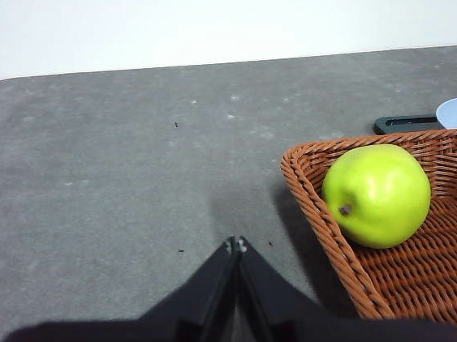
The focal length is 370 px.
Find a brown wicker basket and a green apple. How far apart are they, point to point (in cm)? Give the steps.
Brown wicker basket: pixel (433, 277), depth ~ 25.3 cm
Green apple: pixel (377, 192), depth ~ 23.9 cm
Offset across the image ~ 7.3 cm
Depth offset = 25.3 - 23.9 = 1.4 cm
Distance = sqrt(offset across the image**2 + depth offset**2) = sqrt(7.3**2 + 1.4**2) = 7.4 cm
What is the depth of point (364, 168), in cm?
24.8
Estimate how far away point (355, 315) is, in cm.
24.4
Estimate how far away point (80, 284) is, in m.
0.27
